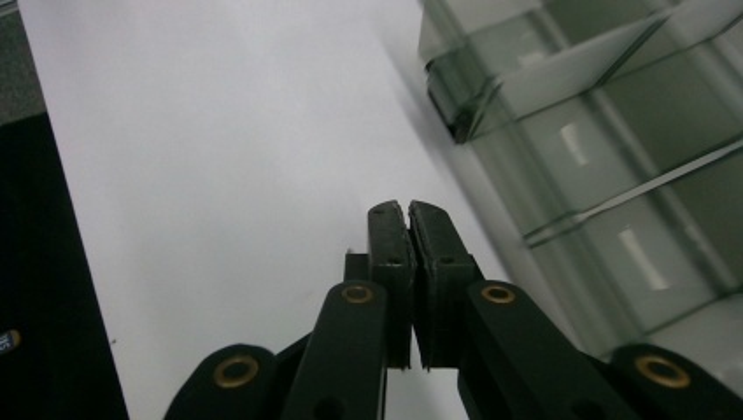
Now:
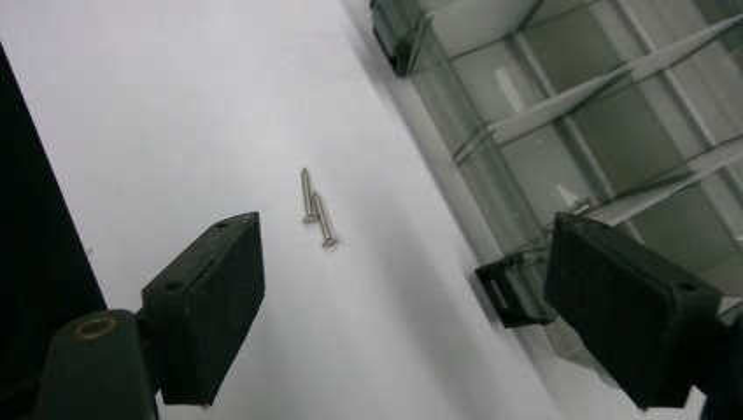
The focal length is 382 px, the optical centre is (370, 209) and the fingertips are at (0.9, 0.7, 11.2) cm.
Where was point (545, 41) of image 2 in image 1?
[631, 95]
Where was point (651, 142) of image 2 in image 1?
out of view
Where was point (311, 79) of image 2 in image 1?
[357, 147]
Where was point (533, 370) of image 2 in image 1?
out of view
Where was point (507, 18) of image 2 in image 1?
[586, 74]
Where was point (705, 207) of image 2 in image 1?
out of view
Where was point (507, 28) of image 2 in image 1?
[584, 84]
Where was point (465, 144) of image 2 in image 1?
[541, 228]
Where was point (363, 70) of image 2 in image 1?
[416, 136]
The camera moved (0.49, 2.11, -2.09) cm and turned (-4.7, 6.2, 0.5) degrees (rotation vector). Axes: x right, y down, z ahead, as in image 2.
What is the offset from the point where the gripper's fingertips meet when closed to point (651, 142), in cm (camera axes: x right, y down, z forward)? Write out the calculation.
Match in image 1: out of view, so can't triangulate
Estimated depth ≈ 14.6 cm
Right of the camera = (x - centre x) × depth / focal length = (651 - 370) × 14.6 / 382 = 10.7 cm
Down from the camera = (y - centre y) × depth / focal length = (142 - 209) × 14.6 / 382 = -2.6 cm
Offset = (right, down, depth) - fingertips = (10.7, -2.6, 14.6) - (0.9, 0.7, 11.2) = (9.8, -3.3, 3.4) cm
Between the fingers? no
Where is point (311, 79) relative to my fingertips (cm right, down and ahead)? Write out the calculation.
Match in image 1: (357, 147)
Lens distortion: small
With the camera's turn undone = (357, 147) rotated by (4.7, -6.2, -0.5) degrees = (314, 114)
Shift in y = 114 - 79 = 35 px
Pixels from centre = 114 - 209 = -95 px
Depth = (focal length × move down - pixels from centre × move ahead) / shift = (382 × 2.11 - (-95) × (-2.09)) / 35 = (806.02 - 198.55) / 35 = 607.47 / 35 = 17.4 cm
Right of the camera = (x - centre x) × depth / focal length = (311 - 370) × 17.4 / 382 = -2.7 cm
Down from the camera = (y - centre y) × depth / focal length = (79 - 209) × 17.4 / 382 = -5.9 cm
Offset = (right, down, depth) - fingertips = (-2.7, -5.9, 17.4) - (0.9, 0.7, 11.2) = (-3.6, -6.6, 6.2) cm
Between the fingers? no
